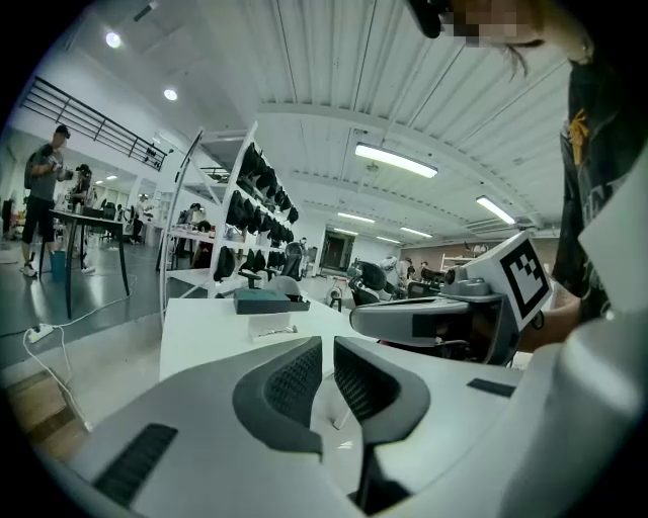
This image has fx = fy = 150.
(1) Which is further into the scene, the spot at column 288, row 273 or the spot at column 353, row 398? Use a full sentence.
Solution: Between the spot at column 288, row 273 and the spot at column 353, row 398, the more distant from the lens is the spot at column 288, row 273.
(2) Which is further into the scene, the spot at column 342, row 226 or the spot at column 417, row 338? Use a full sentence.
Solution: Between the spot at column 342, row 226 and the spot at column 417, row 338, the more distant from the lens is the spot at column 342, row 226.
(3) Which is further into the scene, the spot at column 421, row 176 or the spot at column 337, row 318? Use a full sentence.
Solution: Between the spot at column 421, row 176 and the spot at column 337, row 318, the more distant from the lens is the spot at column 421, row 176.
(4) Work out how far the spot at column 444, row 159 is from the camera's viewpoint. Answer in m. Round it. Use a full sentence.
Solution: The spot at column 444, row 159 is at a depth of 1.6 m.
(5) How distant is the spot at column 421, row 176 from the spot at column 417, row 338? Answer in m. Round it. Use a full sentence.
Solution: Between the spot at column 417, row 338 and the spot at column 421, row 176, the distance is 3.3 m.
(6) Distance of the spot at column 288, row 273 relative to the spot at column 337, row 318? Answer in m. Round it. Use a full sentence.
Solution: The spot at column 288, row 273 lies at a distance from the spot at column 337, row 318 of about 1.0 m.
